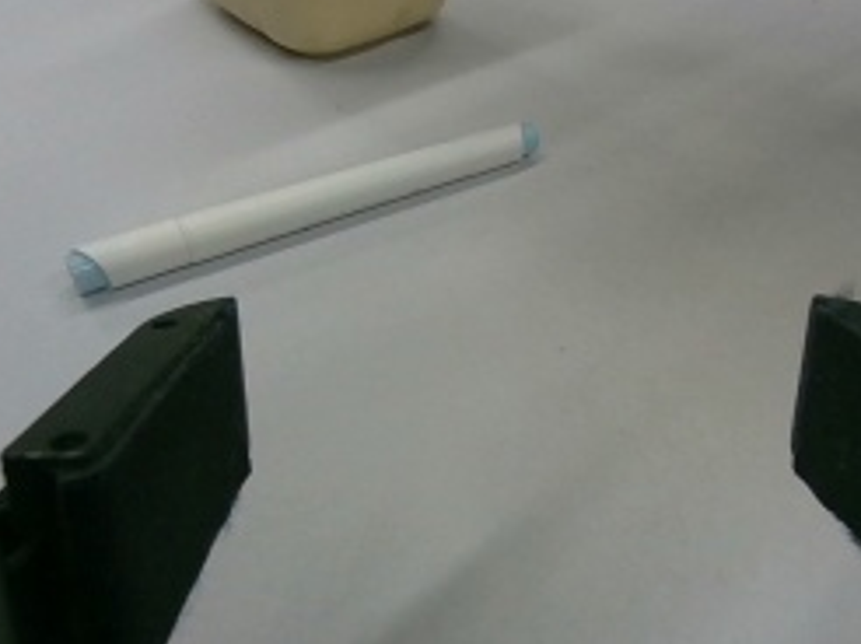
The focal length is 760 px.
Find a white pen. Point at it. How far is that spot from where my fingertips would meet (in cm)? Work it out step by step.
Where the fingertips would meet: at (526, 338), depth ~ 11.4 cm
White pen: at (302, 208), depth ~ 21.2 cm
Forward = object depth - fingertip depth = 21.2 - 11.4 = 9.8 cm
Right of the fingertips ~ -5.4 cm
Down from the fingertips ~ -3.0 cm
Distance = sqrt(forward**2 + right**2 + down**2) = sqrt(9.8**2 + (-5.4)**2 + (-3.0)**2) = 11.6 cm
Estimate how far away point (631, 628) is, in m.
0.148
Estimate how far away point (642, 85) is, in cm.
30.6
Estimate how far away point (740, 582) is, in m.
0.158
